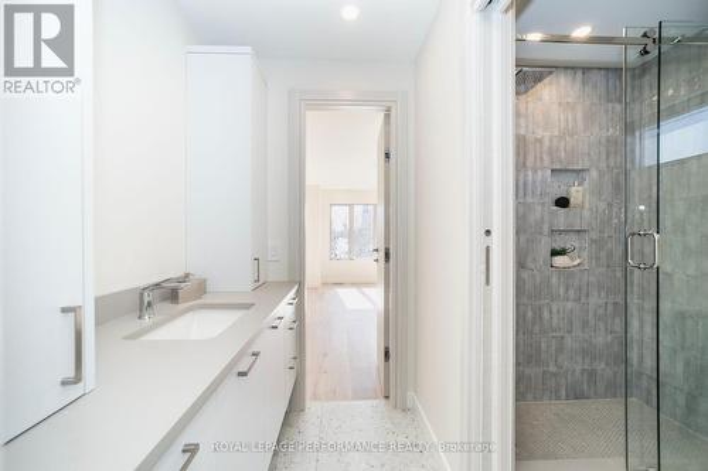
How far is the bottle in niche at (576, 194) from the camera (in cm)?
257.8
